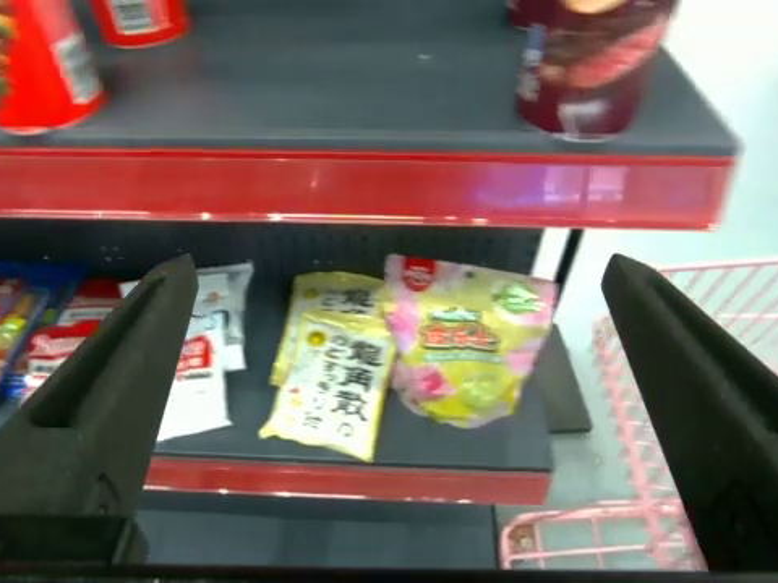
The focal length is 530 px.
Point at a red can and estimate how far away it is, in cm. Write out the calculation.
Pixel: (594, 41)
Edge pixels: (529, 37), (645, 78)
Size in the image = √((645 − 529)² + (78 − 37)²) = 123 px
True size ≈ 6.1 cm
Distance from the camera = focal length × true size ÷ size in the image = 530 × 6.1 ÷ 123 = 26.3 cm
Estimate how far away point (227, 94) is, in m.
0.34
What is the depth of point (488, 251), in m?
0.74
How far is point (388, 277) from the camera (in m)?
0.57
